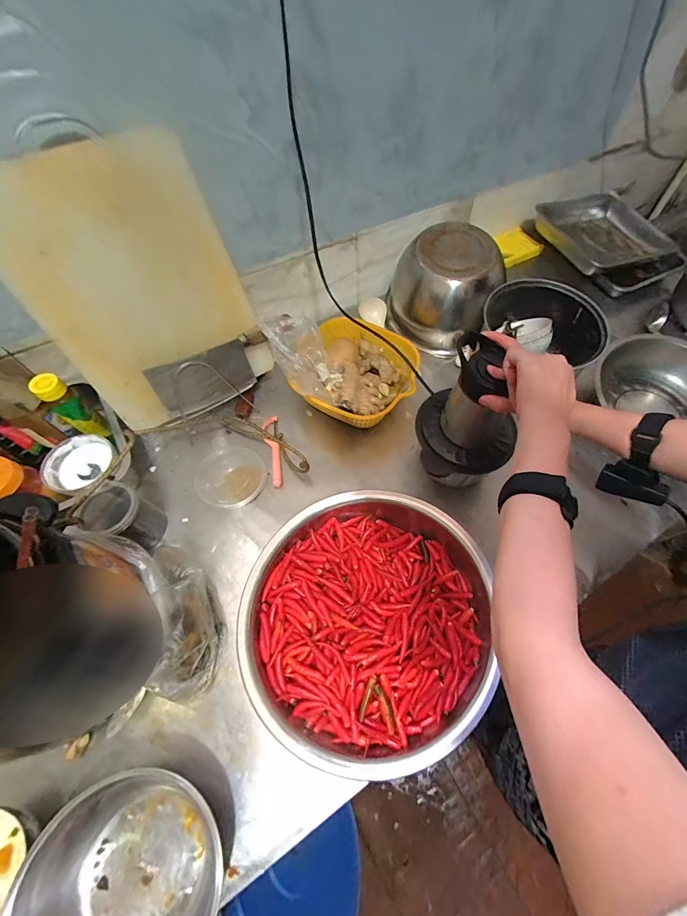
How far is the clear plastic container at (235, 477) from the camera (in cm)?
58.7
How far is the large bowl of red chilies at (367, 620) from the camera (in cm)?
46.8
